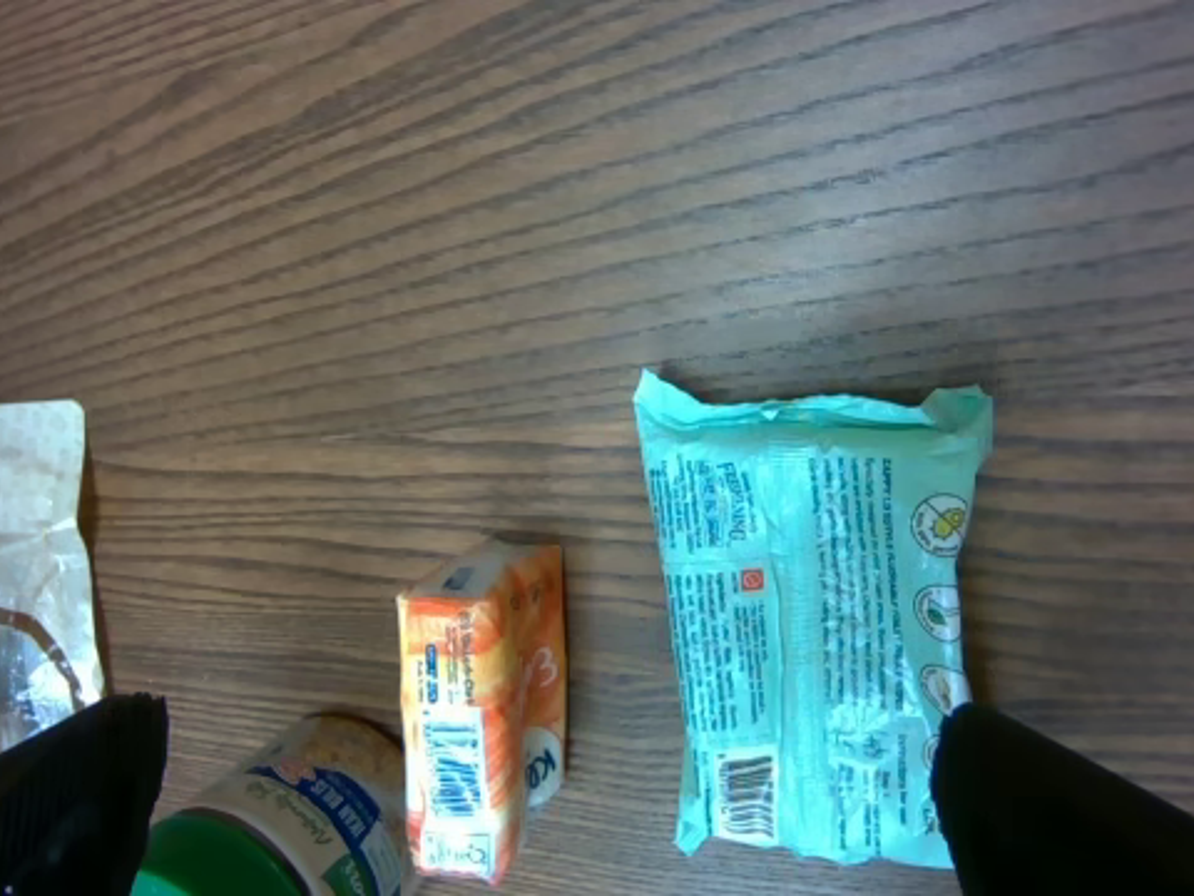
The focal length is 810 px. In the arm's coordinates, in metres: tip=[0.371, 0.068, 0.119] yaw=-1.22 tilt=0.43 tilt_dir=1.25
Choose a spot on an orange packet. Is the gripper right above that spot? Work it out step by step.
Orange packet: pixel (486, 608)
Going straight down, the gripper lands at: (701, 527)
Gap right in the image ≈ -0.045 m
Gap up in the image ≈ -0.019 m
Image right, in the arm's axes = (cos(yaw), sin(yaw)) = (cos(-1.22), sin(-1.22)) = (0.344, -0.939)
Image up, in the arm's axes = (-sin(yaw), cos(yaw)) = (0.939, 0.344)
Move = gap right · image right + gap up · image up = -0.045 · (0.344, -0.939) + (-0.019) · (0.939, 0.344) = (-0.033, 0.036) m
Goal = tip + move = (0.371, 0.068) + (-0.033, 0.036) = (0.338, 0.104) m
Distance to move = √((-0.033)² + 0.036²) = 0.049 m
Lined up (within 0.02 m)? 0.049 ≥ 0.02, so no
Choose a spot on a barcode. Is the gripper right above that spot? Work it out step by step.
Barcode: pixel (745, 770)
Going straight down, the gripper lands at: (701, 527)
Gap right in the image ≈ 0.013 m
Gap up in the image ≈ -0.061 m
Image right, in the arm's axes = (cos(yaw), sin(yaw)) = (cos(-1.22), sin(-1.22)) = (0.344, -0.939)
Image up, in the arm's axes = (-sin(yaw), cos(yaw)) = (0.939, 0.344)
Move = gap right · image right + gap up · image up = 0.013 · (0.344, -0.939) + (-0.061) · (0.939, 0.344) = (-0.053, -0.033) m
Goal = tip + move = (0.371, 0.068) + (-0.053, -0.033) = (0.318, 0.035) m
Distance to move = √((-0.053)² + (-0.033)²) = 0.062 m
Lined up (within 0.02 m)? 0.062 ≥ 0.02, so no
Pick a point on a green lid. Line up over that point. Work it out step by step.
Green lid: pixel (207, 857)
Going straight down, the gripper lands at: (701, 527)
Gap right in the image ≈ -0.111 m
Gap up in the image ≈ -0.085 m
Image right, in the arm's axes = (cos(yaw), sin(yaw)) = (cos(-1.22), sin(-1.22)) = (0.344, -0.939)
Image up, in the arm's axes = (-sin(yaw), cos(yaw)) = (0.939, 0.344)
Move = gap right · image right + gap up · image up = -0.111 · (0.344, -0.939) + (-0.085) · (0.939, 0.344) = (-0.118, 0.075) m
Goal = tip + move = (0.371, 0.068) + (-0.118, 0.075) = (0.253, 0.143) m
Distance to move = √((-0.118)² + 0.075²) = 0.140 m
Lined up to begin with (within 0.02 m)? 0.140 ≥ 0.02, so no
